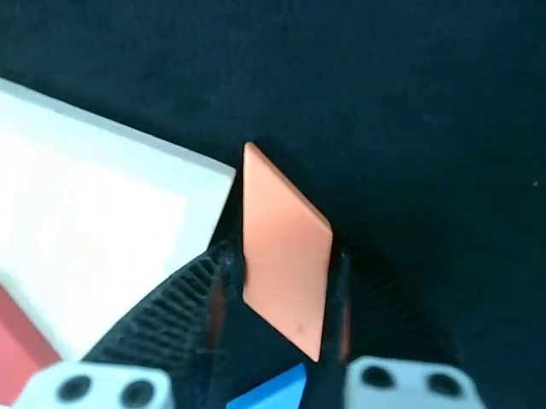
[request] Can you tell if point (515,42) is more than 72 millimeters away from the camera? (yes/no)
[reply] Yes.
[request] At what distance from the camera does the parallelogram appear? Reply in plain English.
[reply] The parallelogram sits about 118 millimeters away.
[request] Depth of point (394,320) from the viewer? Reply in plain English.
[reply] 92 millimeters, roughly.
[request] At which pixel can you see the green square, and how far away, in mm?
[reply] This photo doesn't show any green square.
